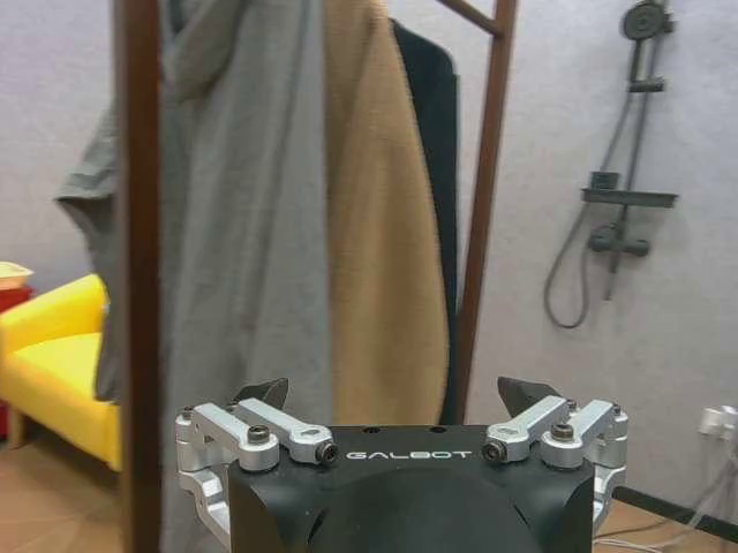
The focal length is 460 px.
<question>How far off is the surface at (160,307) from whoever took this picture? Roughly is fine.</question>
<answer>0.41 m or so.</answer>
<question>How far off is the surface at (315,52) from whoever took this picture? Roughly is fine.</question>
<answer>0.36 m or so.</answer>
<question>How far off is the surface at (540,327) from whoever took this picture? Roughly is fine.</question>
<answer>1.74 m or so.</answer>
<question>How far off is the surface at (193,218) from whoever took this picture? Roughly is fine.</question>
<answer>0.39 m or so.</answer>
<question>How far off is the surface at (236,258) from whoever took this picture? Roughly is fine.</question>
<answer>0.40 m or so.</answer>
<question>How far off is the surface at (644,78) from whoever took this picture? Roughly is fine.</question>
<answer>1.46 m or so.</answer>
